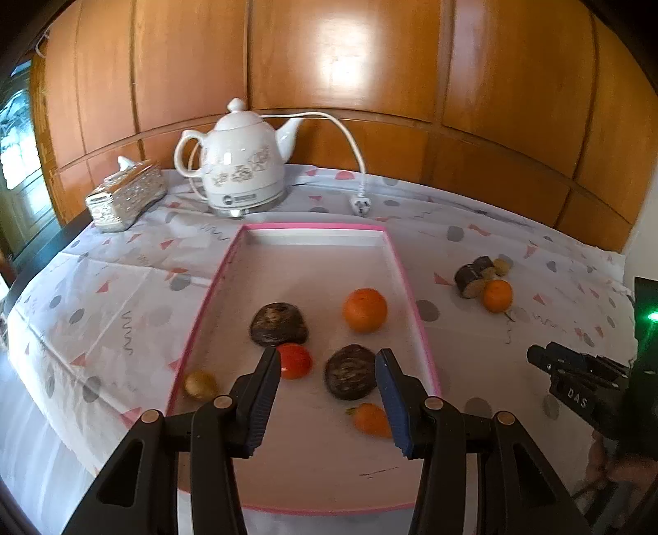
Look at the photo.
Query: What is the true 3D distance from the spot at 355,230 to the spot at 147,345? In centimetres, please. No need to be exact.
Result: 28 cm
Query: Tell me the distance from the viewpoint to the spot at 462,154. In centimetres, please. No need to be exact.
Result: 41 cm
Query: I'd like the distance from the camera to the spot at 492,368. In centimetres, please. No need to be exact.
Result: 20 cm
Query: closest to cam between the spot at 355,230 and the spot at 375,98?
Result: the spot at 355,230
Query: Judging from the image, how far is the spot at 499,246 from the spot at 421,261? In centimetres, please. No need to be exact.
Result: 17 cm
